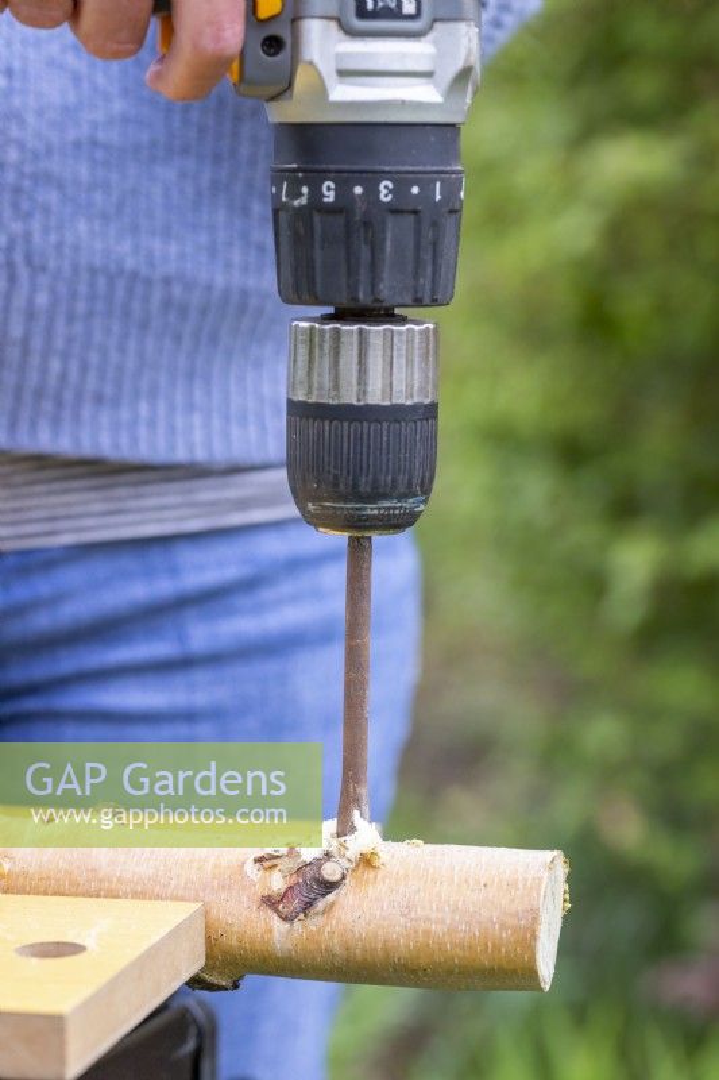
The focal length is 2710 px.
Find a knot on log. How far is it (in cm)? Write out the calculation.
Pixel: (306, 887)
Endpoints: (274, 911), (341, 864)
Apparent size = √((341 - 274)² + (911 - 864)²) = 82 px
Physical size ≈ 2.4 cm
Distance from the camera = focal length · physical size / apparent size = 2710 · 2.4 / 82 = 79.3 cm
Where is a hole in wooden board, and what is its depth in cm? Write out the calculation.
Pixel: (50, 949)
Endpoints: (15, 951), (87, 948)
Apparent size = √((87 - 15)² + (951 - 948)²) = 72 px
Physical size ≈ 2.0 cm
Distance from the camera = focal length · physical size / apparent size = 2710 · 2.0 / 72 = 75.3 cm
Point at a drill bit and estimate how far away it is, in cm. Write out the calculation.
Pixel: (356, 685)
Endpoints: (348, 833), (359, 536)
Apparent size = √((359 - 348)² + (833 - 536)²) = 297 px
Physical size ≈ 8.9 cm
Distance from the camera = focal length · physical size / apparent size = 2710 · 8.9 / 297 = 81.2 cm
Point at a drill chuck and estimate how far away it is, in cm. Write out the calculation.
Pixel: (363, 423)
Endpoints: (358, 533), (366, 317)
Apparent size = √((366 - 358)² + (533 - 317)²) = 216 px
Physical size ≈ 6.3 cm
Distance from the camera = focal length · physical size / apparent size = 2710 · 6.3 / 216 = 79.0 cm
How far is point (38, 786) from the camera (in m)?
0.83
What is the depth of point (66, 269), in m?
0.94
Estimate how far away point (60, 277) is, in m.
0.94
